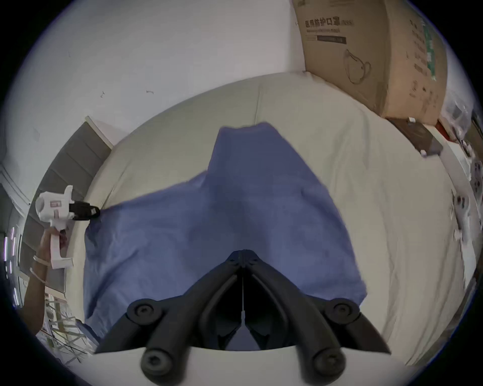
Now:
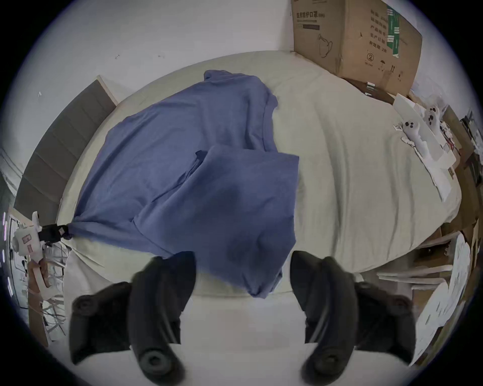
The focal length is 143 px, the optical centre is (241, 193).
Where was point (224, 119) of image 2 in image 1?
hidden
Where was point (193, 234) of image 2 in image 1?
out of view
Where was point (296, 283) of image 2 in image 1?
on the gripper
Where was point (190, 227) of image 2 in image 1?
out of view
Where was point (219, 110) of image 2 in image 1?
hidden
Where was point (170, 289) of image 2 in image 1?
on the gripper
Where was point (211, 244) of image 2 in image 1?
out of view
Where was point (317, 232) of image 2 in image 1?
out of view
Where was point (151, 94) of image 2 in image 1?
[138, 152]
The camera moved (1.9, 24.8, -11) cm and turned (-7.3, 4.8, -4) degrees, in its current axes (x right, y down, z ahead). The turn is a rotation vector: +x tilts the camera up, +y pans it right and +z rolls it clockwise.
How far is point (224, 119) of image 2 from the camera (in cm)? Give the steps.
In image 1: hidden, so can't triangulate
Estimated depth ≈ 26.5 cm
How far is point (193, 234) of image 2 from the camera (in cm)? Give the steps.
In image 1: out of view, so can't triangulate
Estimated depth ≈ 17.8 cm
